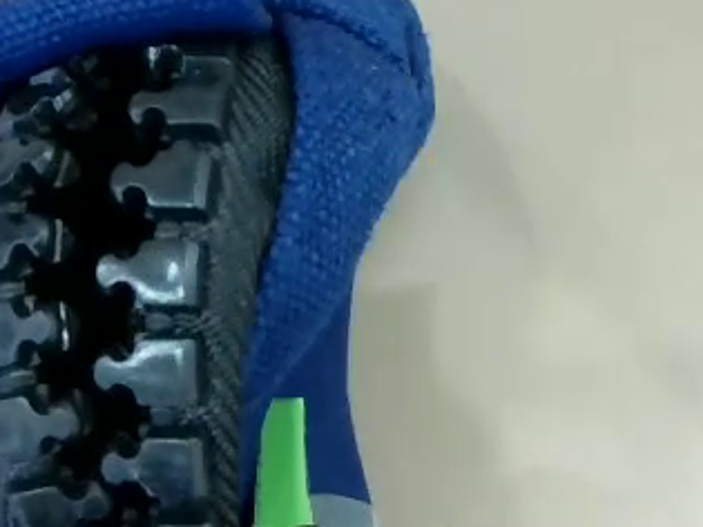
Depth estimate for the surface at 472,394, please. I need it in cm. 20.3 centimeters
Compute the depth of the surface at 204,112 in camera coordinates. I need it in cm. 7.6 centimeters
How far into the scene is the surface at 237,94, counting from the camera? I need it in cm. 7.9 centimeters
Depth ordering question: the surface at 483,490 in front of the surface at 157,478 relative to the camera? No
